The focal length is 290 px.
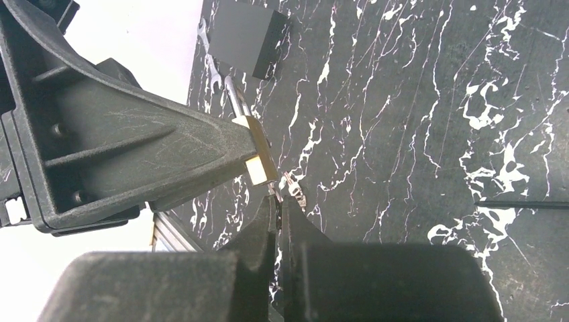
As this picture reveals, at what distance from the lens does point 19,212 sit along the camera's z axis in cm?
10.6

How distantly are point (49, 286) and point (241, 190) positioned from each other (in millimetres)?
511

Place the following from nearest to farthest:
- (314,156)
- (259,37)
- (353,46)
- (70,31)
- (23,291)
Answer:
1. (353,46)
2. (314,156)
3. (259,37)
4. (70,31)
5. (23,291)

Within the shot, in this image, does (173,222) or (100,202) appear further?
(173,222)

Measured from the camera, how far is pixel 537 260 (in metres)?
0.222

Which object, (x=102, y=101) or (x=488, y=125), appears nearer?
(x=102, y=101)

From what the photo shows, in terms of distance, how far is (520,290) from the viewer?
0.751 ft

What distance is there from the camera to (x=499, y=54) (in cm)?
24.4

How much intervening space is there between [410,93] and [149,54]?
1.825ft

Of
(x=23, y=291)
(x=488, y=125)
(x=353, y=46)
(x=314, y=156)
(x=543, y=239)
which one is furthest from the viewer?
(x=23, y=291)

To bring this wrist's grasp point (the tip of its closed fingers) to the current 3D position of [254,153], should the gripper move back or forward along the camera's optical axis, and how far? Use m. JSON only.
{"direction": "back", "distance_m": 0.027}

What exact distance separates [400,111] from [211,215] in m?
0.402

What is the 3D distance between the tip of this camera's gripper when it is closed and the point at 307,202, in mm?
247

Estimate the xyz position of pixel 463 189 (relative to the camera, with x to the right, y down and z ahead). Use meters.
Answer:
(0.161, 0.023, 0.260)

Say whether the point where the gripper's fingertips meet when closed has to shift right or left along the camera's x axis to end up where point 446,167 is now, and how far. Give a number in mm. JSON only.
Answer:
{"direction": "right", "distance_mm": 159}

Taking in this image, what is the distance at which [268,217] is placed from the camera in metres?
0.109

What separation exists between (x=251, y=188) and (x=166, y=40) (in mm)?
408

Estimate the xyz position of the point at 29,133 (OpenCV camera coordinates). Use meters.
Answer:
(-0.096, -0.012, 0.108)

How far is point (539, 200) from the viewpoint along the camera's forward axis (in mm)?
222

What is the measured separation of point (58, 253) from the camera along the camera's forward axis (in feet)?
2.047

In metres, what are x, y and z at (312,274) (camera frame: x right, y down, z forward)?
(0.003, 0.013, 0.034)

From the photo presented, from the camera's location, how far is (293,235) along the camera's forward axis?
0.295 feet

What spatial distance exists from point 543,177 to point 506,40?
11.6 cm

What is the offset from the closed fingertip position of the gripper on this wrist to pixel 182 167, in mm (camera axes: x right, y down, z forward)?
(-35, -16, -28)

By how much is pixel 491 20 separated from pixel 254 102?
1.068ft

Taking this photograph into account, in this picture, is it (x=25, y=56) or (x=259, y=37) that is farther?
(x=259, y=37)

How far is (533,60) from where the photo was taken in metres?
0.228
